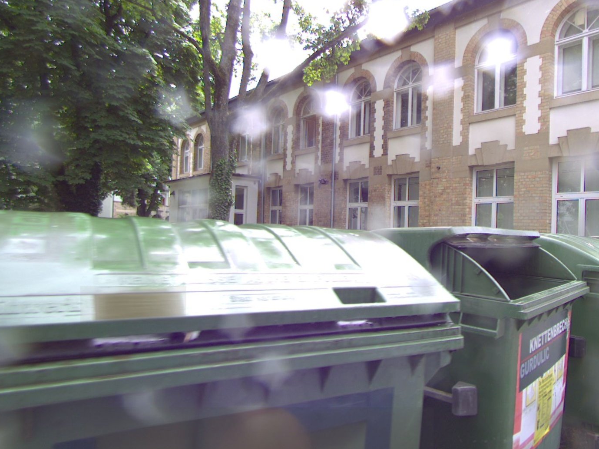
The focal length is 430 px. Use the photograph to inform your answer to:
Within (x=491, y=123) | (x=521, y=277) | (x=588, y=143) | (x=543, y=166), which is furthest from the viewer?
(x=491, y=123)

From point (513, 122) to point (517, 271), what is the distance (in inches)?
366

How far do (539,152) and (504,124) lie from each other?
1206mm

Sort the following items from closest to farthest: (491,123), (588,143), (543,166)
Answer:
(588,143), (543,166), (491,123)

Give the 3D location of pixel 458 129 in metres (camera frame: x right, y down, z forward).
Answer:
(4.83, -2.54, 11.56)

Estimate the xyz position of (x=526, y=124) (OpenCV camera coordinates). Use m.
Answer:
(5.94, -2.38, 10.09)

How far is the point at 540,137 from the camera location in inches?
387

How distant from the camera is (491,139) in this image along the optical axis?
1073cm

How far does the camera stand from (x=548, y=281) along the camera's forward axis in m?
2.44

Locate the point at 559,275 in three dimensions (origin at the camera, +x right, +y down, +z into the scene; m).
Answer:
(1.61, 0.29, 2.41)

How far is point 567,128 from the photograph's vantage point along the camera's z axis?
925 centimetres

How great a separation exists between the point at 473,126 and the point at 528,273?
990 centimetres

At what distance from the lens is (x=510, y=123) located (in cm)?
1050

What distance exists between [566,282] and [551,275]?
4.7 inches

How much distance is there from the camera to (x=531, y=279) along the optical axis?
8.27 feet

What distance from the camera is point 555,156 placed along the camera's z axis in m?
9.78

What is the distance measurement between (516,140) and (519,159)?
45cm

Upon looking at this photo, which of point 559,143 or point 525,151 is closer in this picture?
point 559,143

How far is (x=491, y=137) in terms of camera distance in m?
10.7

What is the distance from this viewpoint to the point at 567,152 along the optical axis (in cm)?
949

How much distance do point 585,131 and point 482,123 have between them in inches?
102

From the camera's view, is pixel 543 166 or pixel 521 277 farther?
pixel 543 166

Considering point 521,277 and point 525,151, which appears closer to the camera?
point 521,277
